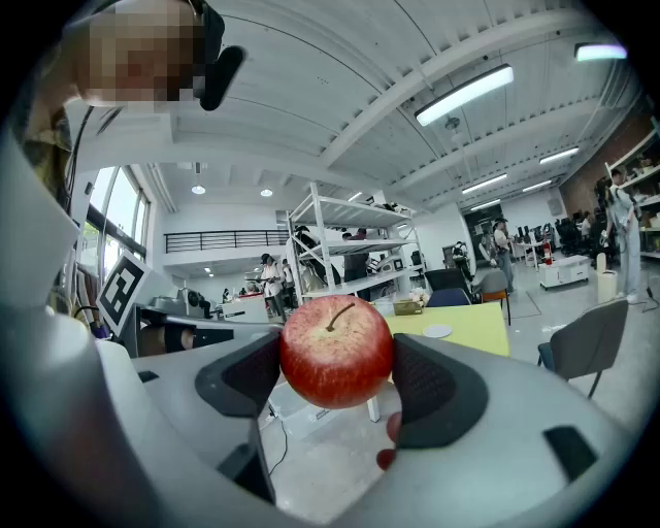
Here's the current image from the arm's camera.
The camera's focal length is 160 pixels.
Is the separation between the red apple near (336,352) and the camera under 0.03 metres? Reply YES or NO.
NO
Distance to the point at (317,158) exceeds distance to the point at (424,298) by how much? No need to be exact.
Roughly 1.1 metres
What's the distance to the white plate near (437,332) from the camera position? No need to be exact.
Roughly 0.7 metres
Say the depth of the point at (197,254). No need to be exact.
Roughly 5.3 metres
